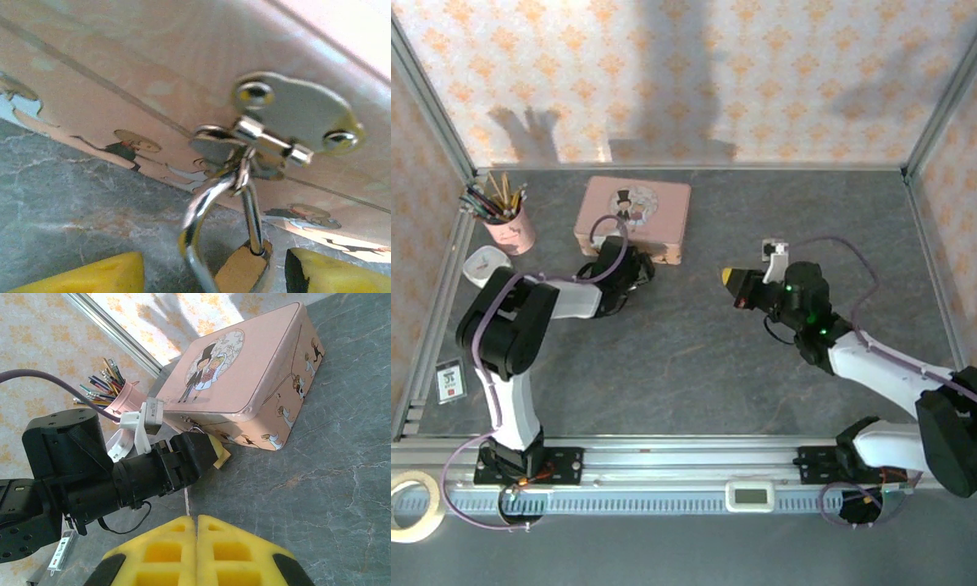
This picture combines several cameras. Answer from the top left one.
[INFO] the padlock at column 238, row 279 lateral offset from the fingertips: 0.7 cm right.
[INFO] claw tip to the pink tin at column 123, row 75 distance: 7.2 cm.
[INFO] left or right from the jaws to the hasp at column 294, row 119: Right.
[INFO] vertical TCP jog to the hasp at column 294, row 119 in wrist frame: 6.0 cm up.
